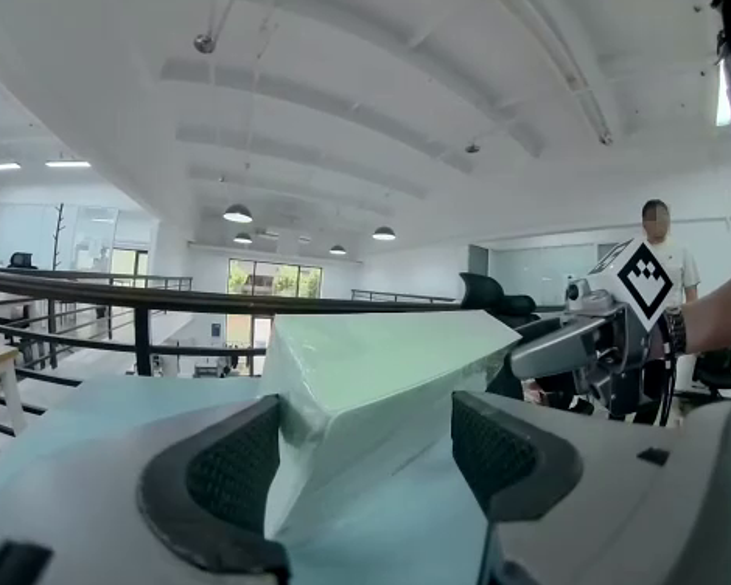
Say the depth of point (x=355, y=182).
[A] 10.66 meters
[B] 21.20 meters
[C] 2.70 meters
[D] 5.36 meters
D

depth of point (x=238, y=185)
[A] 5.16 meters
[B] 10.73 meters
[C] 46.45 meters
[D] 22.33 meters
A

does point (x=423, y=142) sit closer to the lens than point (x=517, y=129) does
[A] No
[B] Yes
A

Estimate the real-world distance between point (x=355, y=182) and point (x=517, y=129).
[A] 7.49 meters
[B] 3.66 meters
B

